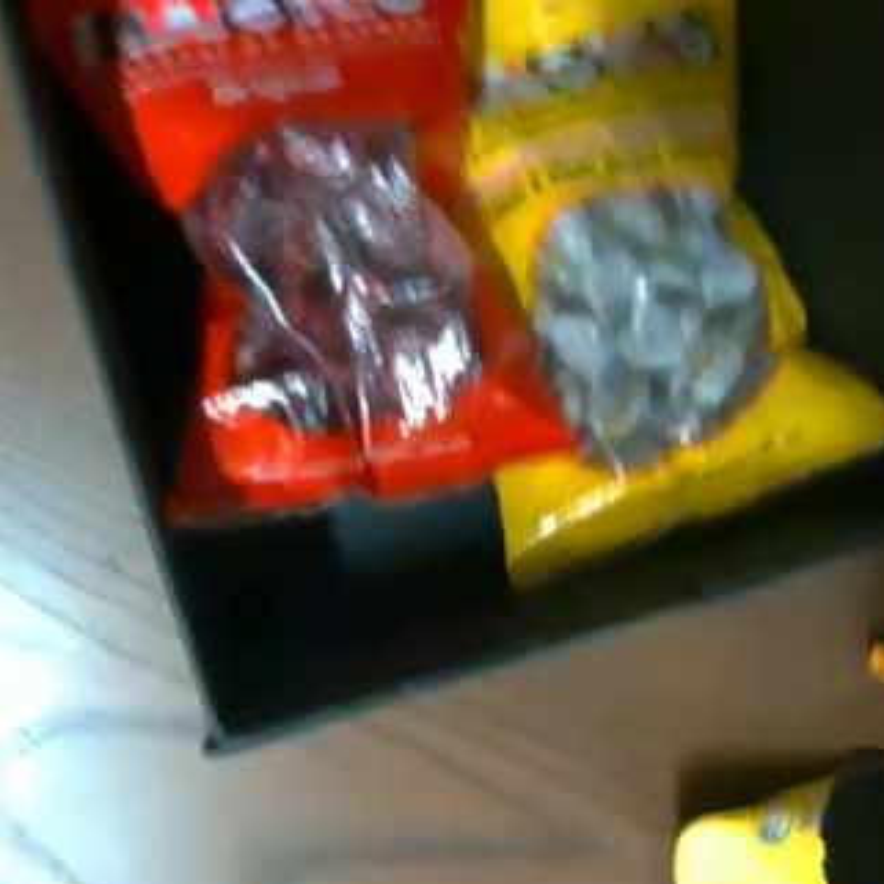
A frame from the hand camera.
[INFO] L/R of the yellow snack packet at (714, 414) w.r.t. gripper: right
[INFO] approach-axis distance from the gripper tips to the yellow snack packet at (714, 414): 0.163m
